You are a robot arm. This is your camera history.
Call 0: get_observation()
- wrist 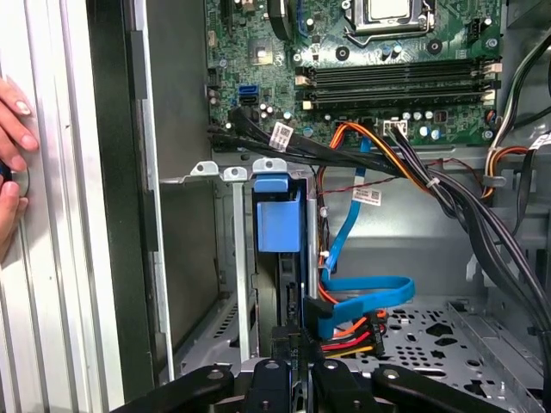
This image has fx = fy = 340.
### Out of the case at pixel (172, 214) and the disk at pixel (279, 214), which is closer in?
the disk

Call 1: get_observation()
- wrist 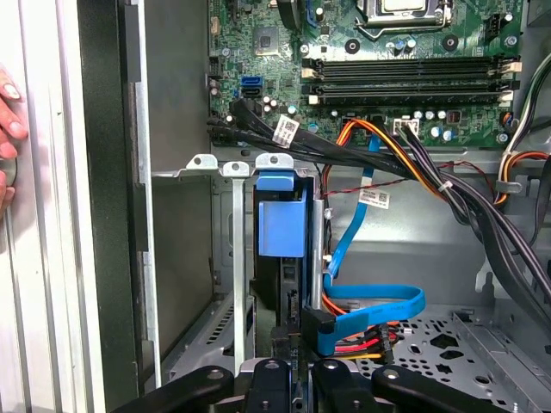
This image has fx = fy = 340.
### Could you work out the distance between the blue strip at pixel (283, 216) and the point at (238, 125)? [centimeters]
12.5 centimetres

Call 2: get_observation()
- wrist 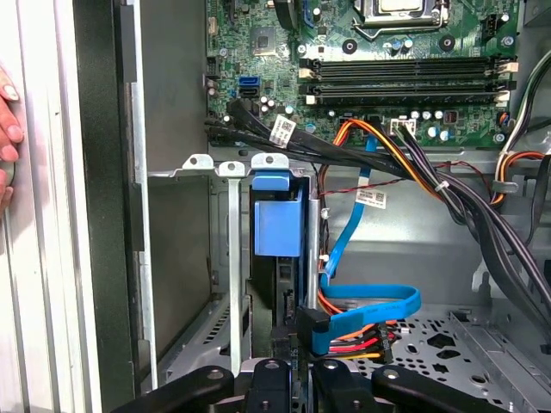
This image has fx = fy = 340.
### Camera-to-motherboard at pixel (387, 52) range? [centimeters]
27.2 centimetres

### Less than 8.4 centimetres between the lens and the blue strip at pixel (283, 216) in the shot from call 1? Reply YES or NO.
NO

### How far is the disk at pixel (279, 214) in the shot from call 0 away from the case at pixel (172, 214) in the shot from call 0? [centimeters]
9.8 centimetres

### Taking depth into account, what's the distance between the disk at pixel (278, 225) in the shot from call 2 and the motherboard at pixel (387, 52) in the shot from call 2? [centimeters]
19.7 centimetres

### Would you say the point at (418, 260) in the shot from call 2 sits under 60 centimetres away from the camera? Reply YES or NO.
YES

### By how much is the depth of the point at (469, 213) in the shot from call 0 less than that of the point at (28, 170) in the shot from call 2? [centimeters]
13.0 centimetres

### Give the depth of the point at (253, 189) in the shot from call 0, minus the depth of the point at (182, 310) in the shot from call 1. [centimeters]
-7.0 centimetres

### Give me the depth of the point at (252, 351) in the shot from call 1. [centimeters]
17.7 centimetres

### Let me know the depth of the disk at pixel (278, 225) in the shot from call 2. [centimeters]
16.0 centimetres

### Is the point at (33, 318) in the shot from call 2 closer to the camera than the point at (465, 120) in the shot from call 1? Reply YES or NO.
NO

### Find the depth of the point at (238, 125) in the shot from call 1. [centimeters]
26.0 centimetres

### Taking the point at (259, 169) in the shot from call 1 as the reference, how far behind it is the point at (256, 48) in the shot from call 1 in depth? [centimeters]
13.0 centimetres

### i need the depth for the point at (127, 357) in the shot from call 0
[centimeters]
18.1 centimetres

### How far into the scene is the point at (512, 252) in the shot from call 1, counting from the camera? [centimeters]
21.2 centimetres

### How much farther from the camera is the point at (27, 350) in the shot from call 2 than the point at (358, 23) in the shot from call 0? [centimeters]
10.2 centimetres

